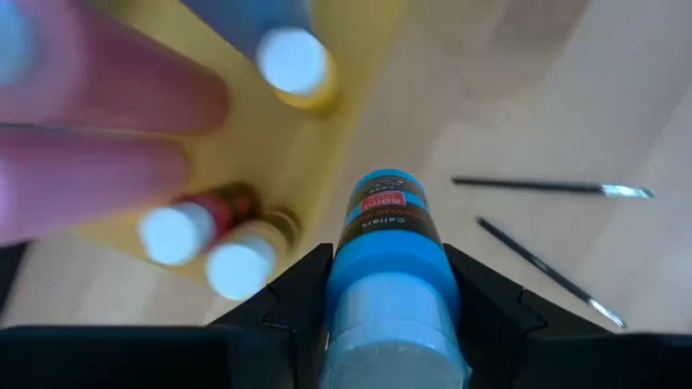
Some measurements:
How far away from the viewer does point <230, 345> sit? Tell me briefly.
From where the picture was taken, point <230, 345> is about 0.036m away.
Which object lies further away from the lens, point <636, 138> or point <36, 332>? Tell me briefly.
Of point <636, 138> and point <36, 332>, the more distant from the viewpoint is point <636, 138>.
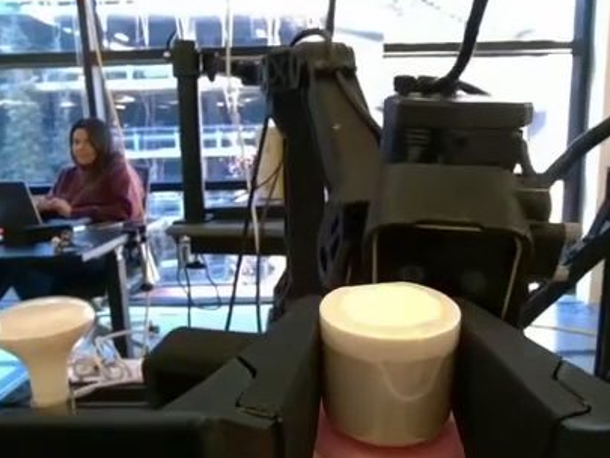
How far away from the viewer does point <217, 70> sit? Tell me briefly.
From where the picture was taken, point <217, 70> is about 1.069m away.
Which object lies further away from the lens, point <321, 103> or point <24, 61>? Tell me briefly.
Of point <321, 103> and point <24, 61>, the more distant from the viewpoint is point <24, 61>.
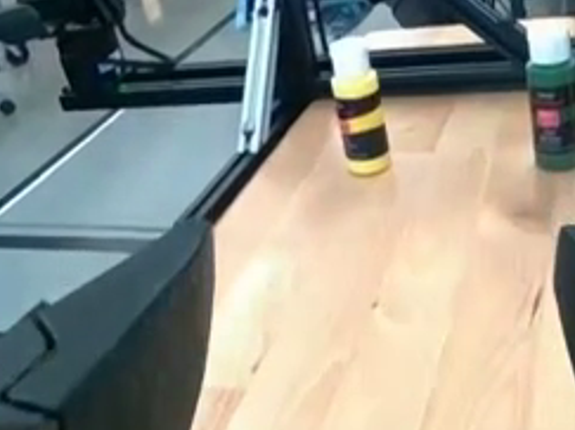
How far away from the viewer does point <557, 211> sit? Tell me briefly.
From where the picture was taken, point <557, 211> is about 0.481m away.
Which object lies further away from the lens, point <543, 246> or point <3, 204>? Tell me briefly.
Of point <543, 246> and point <3, 204>, the more distant from the viewpoint is point <3, 204>.
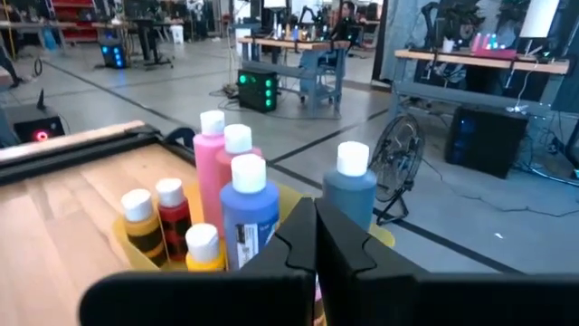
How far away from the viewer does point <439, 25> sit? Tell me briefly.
From where the picture was taken, point <439, 25> is about 2.700m away.
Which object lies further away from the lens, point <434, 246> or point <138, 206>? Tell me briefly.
Of point <434, 246> and point <138, 206>, the more distant from the viewpoint is point <434, 246>.
